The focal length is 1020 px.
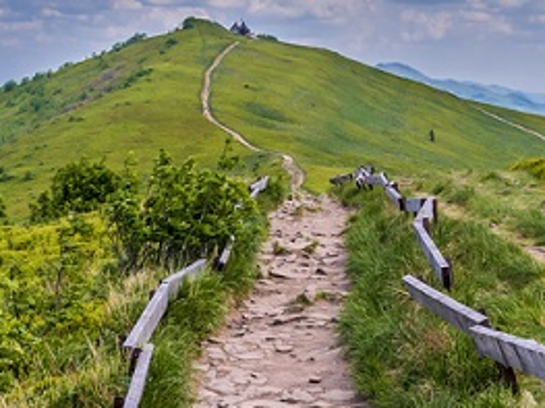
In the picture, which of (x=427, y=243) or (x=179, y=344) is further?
(x=427, y=243)

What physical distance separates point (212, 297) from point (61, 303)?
197cm

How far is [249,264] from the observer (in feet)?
52.8

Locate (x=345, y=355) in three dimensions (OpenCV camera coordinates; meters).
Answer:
(0.83, 1.74, 11.63)

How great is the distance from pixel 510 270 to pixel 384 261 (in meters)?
1.86

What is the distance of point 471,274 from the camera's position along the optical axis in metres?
12.8

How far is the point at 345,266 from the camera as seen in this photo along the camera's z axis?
1725cm

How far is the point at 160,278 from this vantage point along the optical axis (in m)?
13.6

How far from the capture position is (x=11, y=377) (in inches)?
379

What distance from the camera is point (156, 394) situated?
8456mm

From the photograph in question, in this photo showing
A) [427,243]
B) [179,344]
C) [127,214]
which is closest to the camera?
[179,344]

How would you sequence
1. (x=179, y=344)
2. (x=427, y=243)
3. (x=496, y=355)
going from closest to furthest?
(x=496, y=355), (x=179, y=344), (x=427, y=243)

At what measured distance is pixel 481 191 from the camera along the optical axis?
2662cm

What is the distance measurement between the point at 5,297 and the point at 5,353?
168cm

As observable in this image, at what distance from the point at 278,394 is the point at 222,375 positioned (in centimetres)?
93

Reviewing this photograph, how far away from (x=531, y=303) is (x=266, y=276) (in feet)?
19.6

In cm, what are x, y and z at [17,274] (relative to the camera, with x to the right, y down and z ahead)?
(-387, 108, 1556)

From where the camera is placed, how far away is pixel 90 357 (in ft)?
33.3

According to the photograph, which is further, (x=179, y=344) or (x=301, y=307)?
(x=301, y=307)

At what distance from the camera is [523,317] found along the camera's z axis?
10555mm

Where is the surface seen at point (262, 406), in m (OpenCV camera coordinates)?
(-0.10, 2.00, 10.00)

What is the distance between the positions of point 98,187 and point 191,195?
41.9 feet

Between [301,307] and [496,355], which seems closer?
[496,355]
